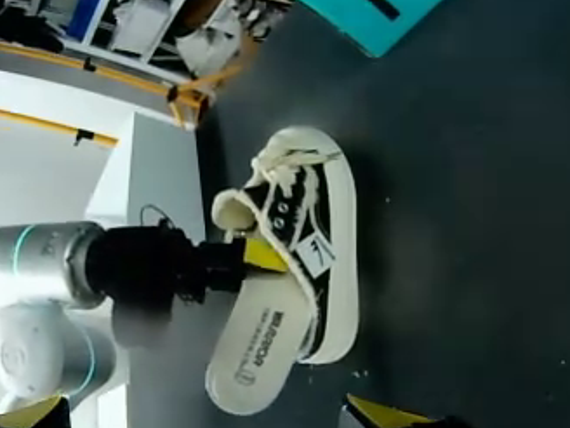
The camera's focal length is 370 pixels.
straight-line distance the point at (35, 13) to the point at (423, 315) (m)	2.668
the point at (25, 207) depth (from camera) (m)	1.511
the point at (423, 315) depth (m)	0.282
